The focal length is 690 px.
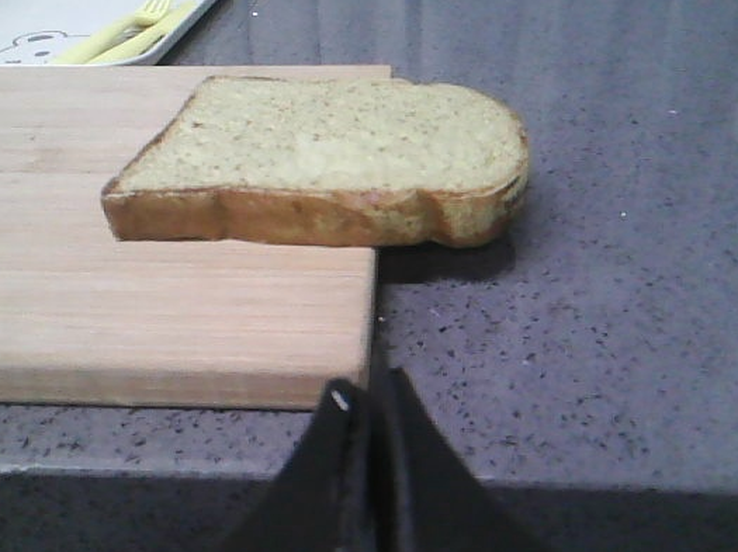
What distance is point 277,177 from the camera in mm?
233

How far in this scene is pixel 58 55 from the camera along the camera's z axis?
41.8 centimetres

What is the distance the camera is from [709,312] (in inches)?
8.85

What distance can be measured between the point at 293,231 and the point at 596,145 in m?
0.171

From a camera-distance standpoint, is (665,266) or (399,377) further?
(665,266)

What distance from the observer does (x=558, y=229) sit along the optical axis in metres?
0.267

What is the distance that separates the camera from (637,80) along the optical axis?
392mm

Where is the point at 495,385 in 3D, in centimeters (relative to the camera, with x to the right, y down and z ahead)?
(3.6, 3.1, 20.0)

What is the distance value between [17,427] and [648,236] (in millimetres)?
219

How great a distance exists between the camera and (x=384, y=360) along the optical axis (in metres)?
0.193

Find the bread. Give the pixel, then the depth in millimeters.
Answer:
[331, 159], 243 millimeters

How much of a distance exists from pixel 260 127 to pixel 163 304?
0.094 m

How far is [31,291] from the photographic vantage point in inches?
8.44

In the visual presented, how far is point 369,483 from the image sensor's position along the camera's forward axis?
3.90 inches

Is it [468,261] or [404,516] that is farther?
[468,261]

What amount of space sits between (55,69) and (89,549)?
0.287 meters

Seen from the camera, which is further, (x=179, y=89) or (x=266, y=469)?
(x=179, y=89)

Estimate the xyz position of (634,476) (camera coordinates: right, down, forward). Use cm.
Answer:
(6.5, 4.9, 17.5)
